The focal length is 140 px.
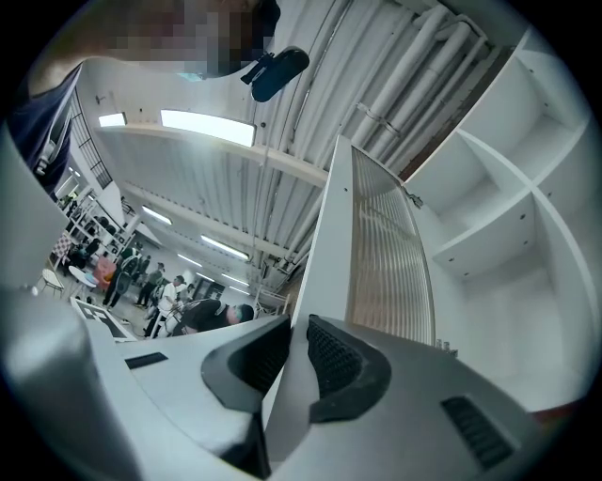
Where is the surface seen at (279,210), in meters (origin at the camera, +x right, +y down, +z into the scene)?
(-0.343, -0.526, 2.192)

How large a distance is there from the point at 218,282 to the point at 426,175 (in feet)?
15.261

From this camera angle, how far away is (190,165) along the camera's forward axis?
175.2cm

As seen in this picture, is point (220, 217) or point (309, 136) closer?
point (309, 136)

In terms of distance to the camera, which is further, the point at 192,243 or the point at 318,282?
the point at 192,243

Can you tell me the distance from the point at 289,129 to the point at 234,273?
387.1cm

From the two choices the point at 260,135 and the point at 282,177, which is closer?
the point at 260,135

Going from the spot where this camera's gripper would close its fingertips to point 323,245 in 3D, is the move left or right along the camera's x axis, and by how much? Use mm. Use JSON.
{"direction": "right", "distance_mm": 29}

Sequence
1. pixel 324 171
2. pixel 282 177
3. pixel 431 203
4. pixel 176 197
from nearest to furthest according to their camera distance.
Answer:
1. pixel 431 203
2. pixel 324 171
3. pixel 282 177
4. pixel 176 197

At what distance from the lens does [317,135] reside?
1.205 metres

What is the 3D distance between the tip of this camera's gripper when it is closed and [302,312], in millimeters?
12

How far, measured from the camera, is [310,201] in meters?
1.895

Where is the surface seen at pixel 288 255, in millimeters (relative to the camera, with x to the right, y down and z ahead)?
(-227, 186, 2410)

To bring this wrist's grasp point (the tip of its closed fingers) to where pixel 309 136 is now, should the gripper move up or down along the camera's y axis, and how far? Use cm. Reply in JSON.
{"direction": "up", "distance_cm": 112.2}

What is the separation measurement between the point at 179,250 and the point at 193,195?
2.458 m

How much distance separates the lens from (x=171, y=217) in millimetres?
2867

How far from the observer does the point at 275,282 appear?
3.852 m

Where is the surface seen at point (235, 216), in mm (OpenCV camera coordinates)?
(-1268, -533, 2563)

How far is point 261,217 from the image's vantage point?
239.5cm

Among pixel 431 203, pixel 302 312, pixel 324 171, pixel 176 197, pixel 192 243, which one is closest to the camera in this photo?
pixel 302 312

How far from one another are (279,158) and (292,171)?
0.191 meters

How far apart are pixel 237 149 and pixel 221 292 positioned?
3.797 metres

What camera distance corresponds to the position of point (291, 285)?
312.0cm

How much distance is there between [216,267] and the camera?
379.2cm

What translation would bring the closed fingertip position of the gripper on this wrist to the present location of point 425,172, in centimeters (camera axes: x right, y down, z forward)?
(43.8, -30.3, 26.3)

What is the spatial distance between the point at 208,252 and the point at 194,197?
5.907 feet

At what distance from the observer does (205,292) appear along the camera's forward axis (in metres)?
3.514
